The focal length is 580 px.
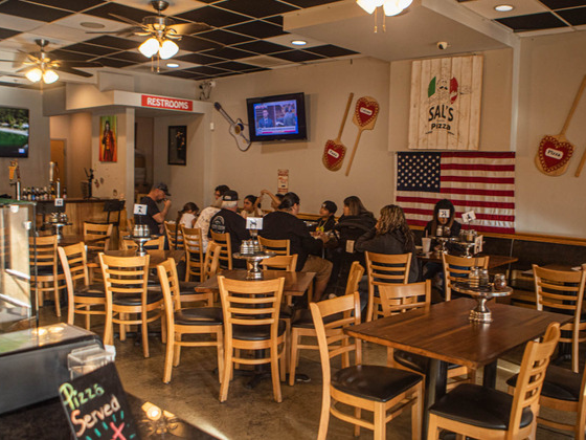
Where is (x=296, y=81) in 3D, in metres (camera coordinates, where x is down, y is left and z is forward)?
(-2.29, -0.07, 9.55)

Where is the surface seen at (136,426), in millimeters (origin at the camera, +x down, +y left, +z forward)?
(476, 358, 1360)

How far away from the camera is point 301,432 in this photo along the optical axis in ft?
12.5

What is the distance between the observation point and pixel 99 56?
910 centimetres

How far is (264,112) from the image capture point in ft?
32.3

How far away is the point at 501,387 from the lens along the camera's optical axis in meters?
4.70

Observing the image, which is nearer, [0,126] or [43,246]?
[43,246]

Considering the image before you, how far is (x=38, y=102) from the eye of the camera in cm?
1349

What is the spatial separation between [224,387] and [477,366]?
221 centimetres

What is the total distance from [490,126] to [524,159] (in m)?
0.60

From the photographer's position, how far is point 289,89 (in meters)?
9.67

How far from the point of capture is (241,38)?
7.68 meters

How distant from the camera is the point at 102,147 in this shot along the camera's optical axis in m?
11.3

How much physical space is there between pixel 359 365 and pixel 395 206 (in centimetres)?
259

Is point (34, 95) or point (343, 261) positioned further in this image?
point (34, 95)

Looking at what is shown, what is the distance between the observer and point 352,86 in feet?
28.6

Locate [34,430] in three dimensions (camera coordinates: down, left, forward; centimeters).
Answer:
(49, 60, 138)

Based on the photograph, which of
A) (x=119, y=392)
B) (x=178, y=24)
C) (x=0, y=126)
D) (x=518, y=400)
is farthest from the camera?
(x=0, y=126)

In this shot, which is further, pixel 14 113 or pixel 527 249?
pixel 14 113

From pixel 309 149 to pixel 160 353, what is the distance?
4.89 metres

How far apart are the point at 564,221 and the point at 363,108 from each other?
3345 millimetres

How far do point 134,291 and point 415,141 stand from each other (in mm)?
4164

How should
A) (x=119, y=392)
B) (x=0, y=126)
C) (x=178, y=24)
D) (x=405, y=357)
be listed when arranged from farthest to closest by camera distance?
(x=0, y=126), (x=178, y=24), (x=405, y=357), (x=119, y=392)
